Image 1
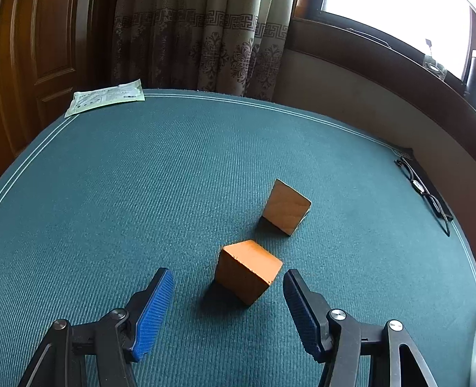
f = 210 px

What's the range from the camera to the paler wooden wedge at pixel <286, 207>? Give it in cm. 15.1 cm
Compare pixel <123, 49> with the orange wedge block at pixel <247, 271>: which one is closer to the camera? the orange wedge block at pixel <247, 271>
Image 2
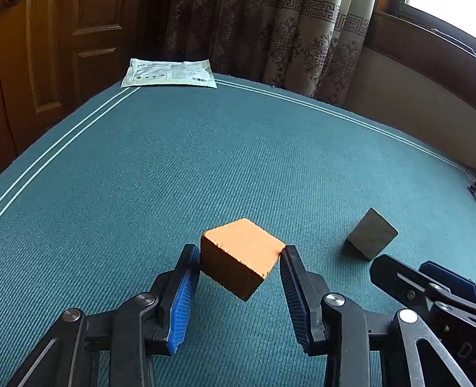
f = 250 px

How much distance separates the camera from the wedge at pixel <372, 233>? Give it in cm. 17.4 cm
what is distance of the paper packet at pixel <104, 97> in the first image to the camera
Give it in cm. 30.1 cm
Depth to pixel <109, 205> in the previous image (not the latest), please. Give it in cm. 15.3 cm
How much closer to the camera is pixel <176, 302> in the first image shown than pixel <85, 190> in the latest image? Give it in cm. 7.0 cm
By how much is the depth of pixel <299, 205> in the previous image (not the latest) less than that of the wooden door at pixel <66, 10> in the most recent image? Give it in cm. 36.2 cm
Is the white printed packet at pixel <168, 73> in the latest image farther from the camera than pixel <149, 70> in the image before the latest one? no
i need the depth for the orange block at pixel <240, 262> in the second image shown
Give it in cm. 9.2 cm
